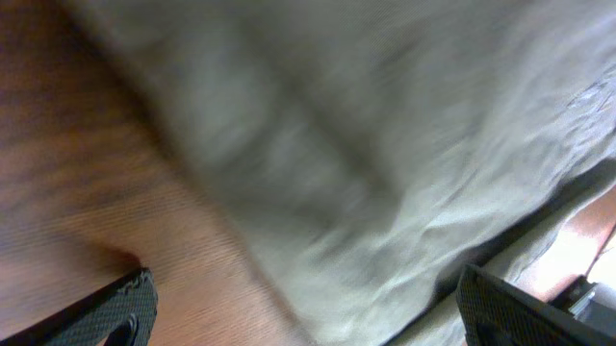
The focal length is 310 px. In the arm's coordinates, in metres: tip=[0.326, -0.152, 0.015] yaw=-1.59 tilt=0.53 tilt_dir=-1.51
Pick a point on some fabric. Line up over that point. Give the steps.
Fabric: at (334, 87)
Spot straight below the gripper: (269, 238)
Gap right in the picture ≈ 0.026 m
Gap up in the picture ≈ 0.054 m
Picture right, in the arm's axes = (cos(yaw), sin(yaw)) = (cos(-1.59), sin(-1.59)) = (-0.019, -1.000)
Picture up, in the arm's axes = (-sin(yaw), cos(yaw)) = (1.000, -0.019)
Move = gap right × picture right + gap up × picture up = 0.026 × (-0.019, -1.000) + 0.054 × (1.000, -0.019) = (0.054, -0.027) m
Goal = tip + move = (0.326, -0.152) + (0.054, -0.027) = (0.380, -0.179) m
Length of the move = √(0.054² + (-0.027)²) = 0.060 m
Lined up to begin with (within 0.02 m)? 0.060 ≥ 0.02, so no
